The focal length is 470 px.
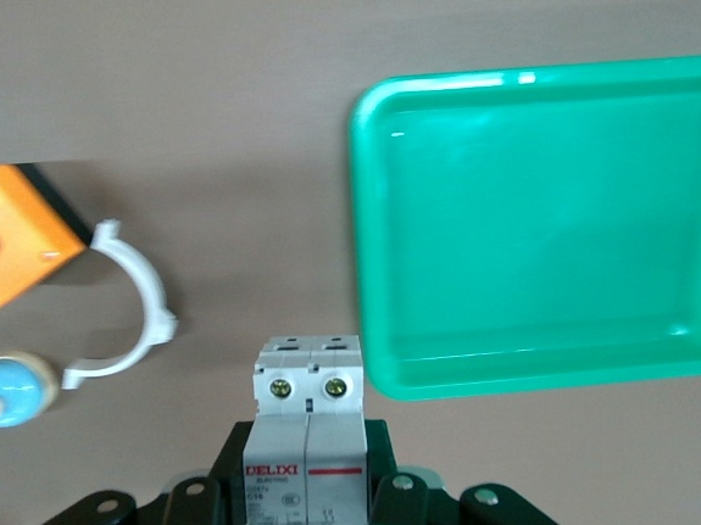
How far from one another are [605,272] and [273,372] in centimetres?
36.5

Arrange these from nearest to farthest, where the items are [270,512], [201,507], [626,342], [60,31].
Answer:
[201,507], [270,512], [60,31], [626,342]

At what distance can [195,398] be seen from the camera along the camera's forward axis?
42.2 cm

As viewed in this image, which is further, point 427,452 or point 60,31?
point 427,452

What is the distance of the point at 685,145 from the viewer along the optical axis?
15.37 inches

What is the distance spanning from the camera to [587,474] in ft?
1.55

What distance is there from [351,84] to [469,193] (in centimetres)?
12.8

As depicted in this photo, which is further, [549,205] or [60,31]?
[549,205]

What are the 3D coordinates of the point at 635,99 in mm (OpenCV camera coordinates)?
(226, -129, 378)

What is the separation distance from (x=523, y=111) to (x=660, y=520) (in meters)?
0.45

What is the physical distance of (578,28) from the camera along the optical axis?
0.36 meters

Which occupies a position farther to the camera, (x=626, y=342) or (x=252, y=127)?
(x=626, y=342)

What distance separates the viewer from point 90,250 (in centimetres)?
38.0

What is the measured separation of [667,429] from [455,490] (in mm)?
218

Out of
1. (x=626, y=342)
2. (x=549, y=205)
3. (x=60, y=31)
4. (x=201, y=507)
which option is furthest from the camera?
(x=626, y=342)

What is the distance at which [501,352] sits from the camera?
42.8 cm

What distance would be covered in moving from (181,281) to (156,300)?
0.082ft

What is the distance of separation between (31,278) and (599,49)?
45.2cm

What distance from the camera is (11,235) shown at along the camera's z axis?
311mm

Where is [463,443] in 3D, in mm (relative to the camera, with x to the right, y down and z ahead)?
(110, 176, 454)

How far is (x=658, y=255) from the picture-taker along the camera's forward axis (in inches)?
16.32

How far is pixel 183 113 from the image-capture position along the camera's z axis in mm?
358

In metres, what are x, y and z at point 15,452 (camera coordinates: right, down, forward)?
(-0.312, 0.177, 0.424)
